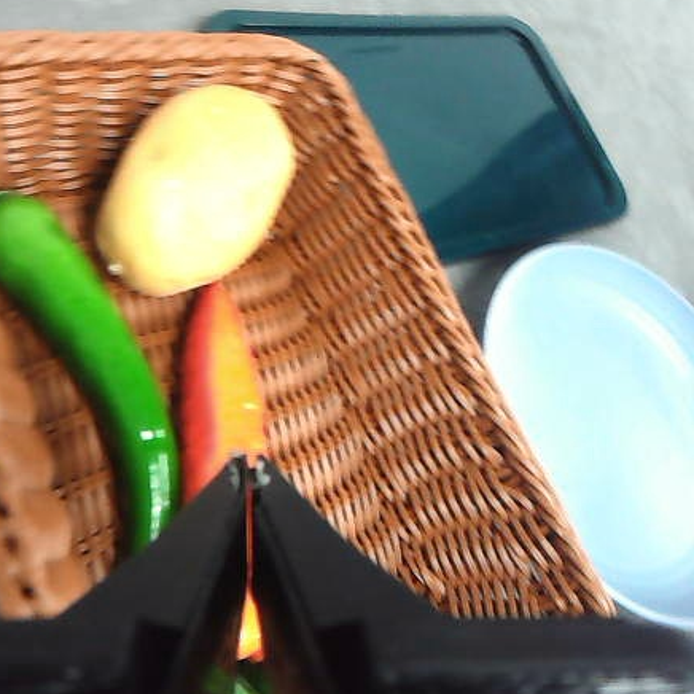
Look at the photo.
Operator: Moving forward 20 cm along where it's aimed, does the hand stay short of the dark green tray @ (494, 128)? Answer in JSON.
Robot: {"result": true}
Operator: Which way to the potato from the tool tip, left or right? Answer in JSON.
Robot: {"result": "left"}
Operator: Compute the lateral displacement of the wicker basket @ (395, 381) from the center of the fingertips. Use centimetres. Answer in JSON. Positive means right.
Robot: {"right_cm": 6.1}
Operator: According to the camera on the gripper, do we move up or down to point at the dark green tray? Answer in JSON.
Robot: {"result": "up"}
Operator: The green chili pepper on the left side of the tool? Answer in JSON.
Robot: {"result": true}
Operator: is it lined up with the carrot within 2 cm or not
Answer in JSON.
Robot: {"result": false}
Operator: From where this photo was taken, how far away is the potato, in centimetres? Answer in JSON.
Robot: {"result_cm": 25.3}
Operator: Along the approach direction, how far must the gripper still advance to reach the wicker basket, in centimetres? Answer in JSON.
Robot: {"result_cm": 16.0}
